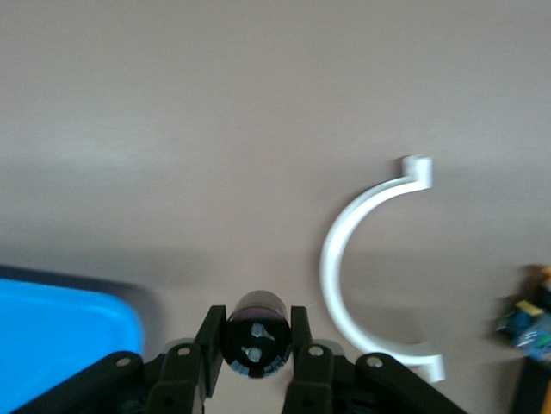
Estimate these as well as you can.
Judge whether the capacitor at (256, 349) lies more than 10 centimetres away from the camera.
Yes.

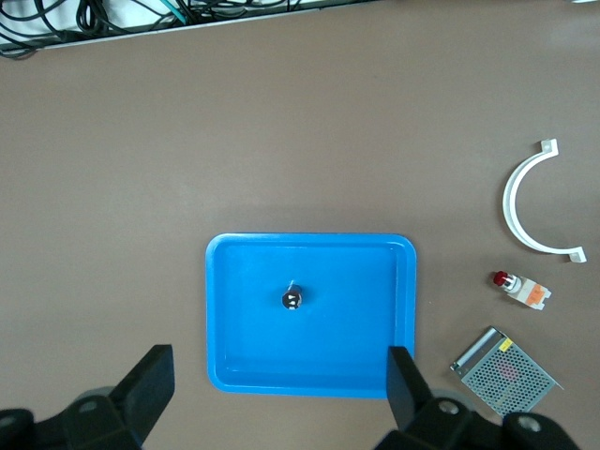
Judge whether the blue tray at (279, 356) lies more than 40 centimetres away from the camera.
Yes.

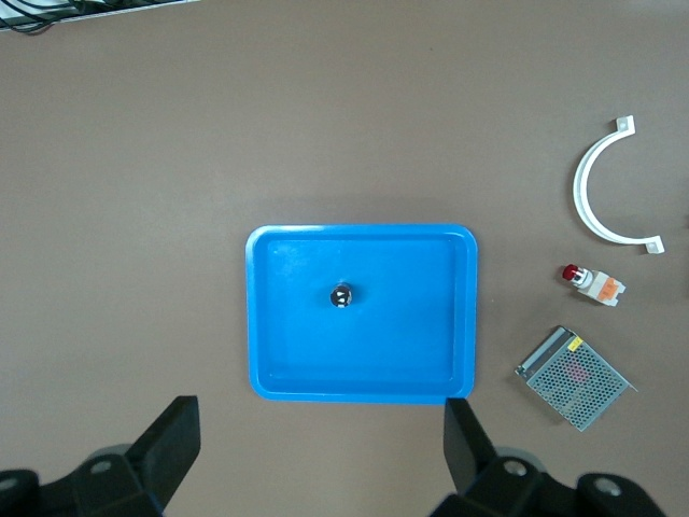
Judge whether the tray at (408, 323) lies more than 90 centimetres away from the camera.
No.

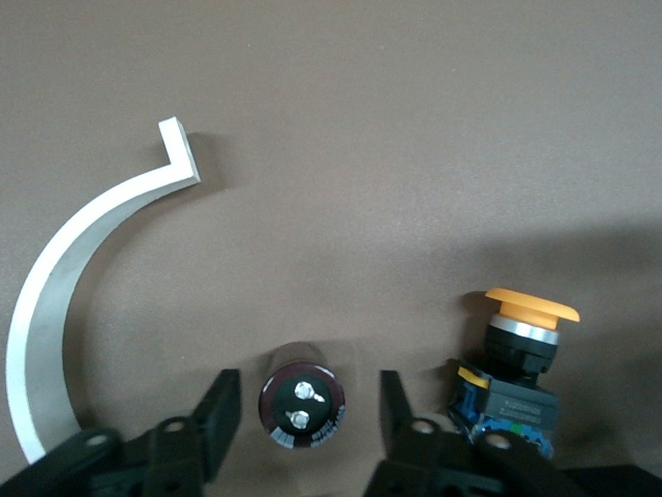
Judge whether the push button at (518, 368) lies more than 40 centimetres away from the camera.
No.

